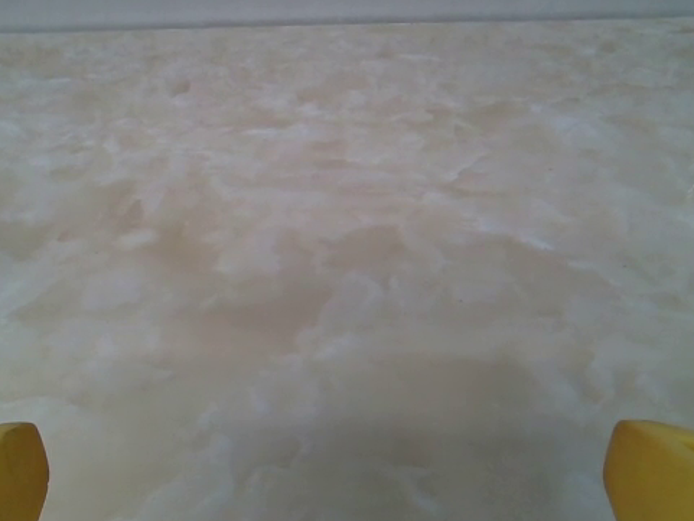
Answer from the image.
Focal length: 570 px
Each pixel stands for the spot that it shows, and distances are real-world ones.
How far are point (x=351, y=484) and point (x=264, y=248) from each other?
I get 108 millimeters.
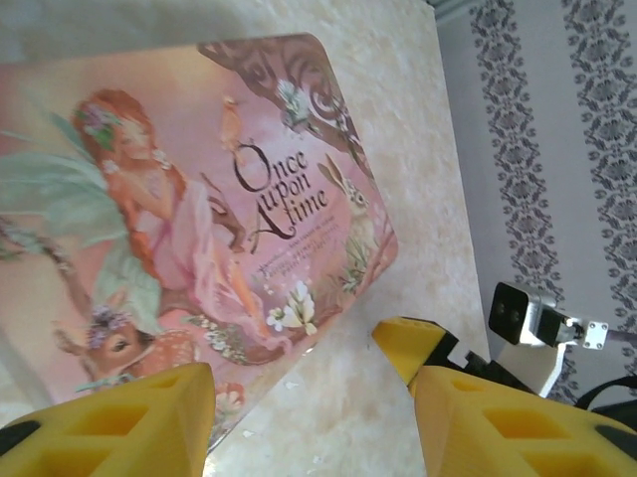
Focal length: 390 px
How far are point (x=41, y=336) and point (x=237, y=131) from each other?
I get 133 millimeters.
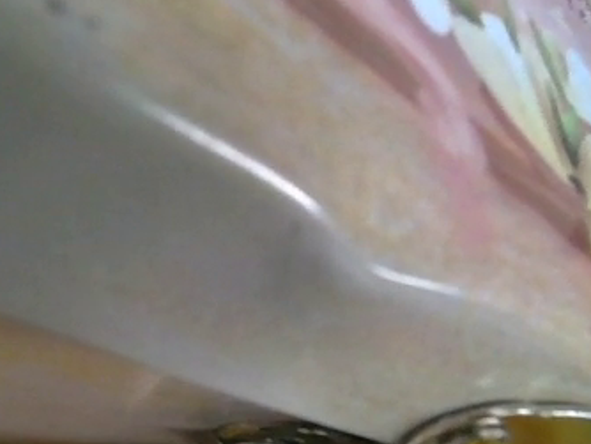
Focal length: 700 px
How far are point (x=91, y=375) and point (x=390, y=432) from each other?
I get 28 millimeters.
